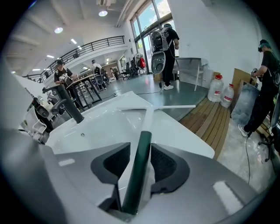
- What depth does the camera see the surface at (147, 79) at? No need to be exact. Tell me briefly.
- About 2.9 meters.
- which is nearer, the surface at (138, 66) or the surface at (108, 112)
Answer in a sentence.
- The surface at (108, 112) is in front.
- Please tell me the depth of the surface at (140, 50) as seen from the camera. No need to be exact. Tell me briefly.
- Roughly 3.6 meters from the viewpoint.
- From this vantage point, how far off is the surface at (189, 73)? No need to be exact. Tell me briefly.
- Looks like 1.6 meters.
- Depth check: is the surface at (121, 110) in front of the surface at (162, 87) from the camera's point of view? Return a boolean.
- true
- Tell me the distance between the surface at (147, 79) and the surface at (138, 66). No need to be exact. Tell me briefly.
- Approximately 1.7 meters.
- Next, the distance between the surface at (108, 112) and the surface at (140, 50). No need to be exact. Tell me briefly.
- Somewhere around 5.3 meters.
